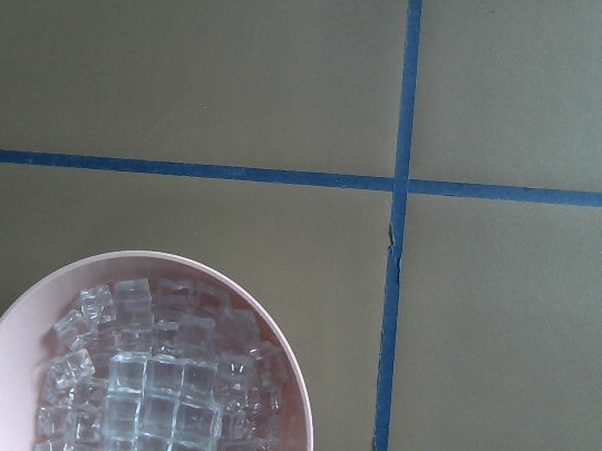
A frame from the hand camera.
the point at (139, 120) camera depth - 40.1 centimetres.
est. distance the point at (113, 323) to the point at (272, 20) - 25.3 centimetres.
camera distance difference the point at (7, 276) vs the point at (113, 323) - 6.3 centimetres.
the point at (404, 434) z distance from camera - 36.7 centimetres.
